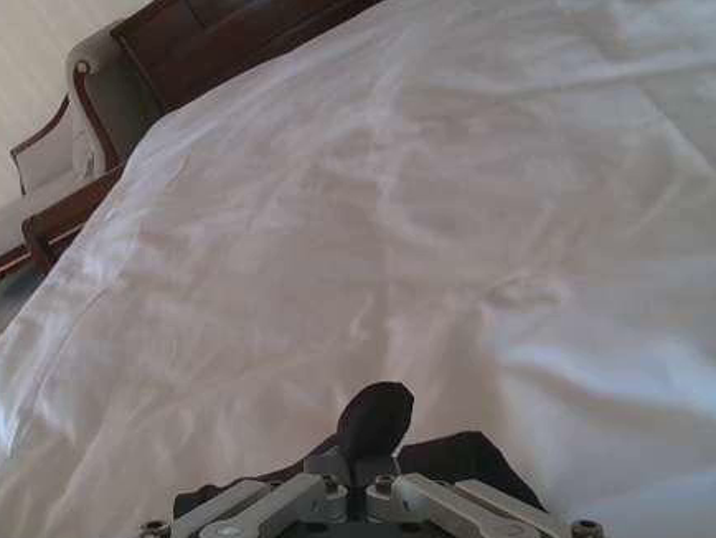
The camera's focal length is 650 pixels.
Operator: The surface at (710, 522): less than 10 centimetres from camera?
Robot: no
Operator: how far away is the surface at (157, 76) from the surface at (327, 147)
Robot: 256.6 centimetres
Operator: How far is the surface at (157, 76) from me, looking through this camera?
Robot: 311.1 centimetres
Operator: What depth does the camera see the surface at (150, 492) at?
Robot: 44.7 centimetres
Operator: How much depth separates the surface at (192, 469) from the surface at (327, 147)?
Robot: 39.6 centimetres
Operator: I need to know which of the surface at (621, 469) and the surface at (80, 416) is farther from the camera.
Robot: the surface at (80, 416)
